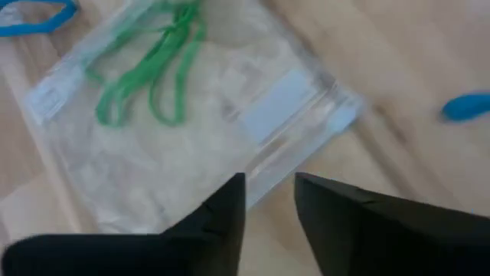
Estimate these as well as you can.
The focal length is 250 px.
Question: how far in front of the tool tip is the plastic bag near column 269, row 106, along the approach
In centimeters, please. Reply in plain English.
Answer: 4.7 centimetres along the approach axis.

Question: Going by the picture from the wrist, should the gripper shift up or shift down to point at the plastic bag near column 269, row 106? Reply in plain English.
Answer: Shift up.

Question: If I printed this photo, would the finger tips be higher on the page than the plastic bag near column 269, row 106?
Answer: No.

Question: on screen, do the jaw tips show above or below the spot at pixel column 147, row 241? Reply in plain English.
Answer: In the shot, the jaw tips are above the spot at pixel column 147, row 241.

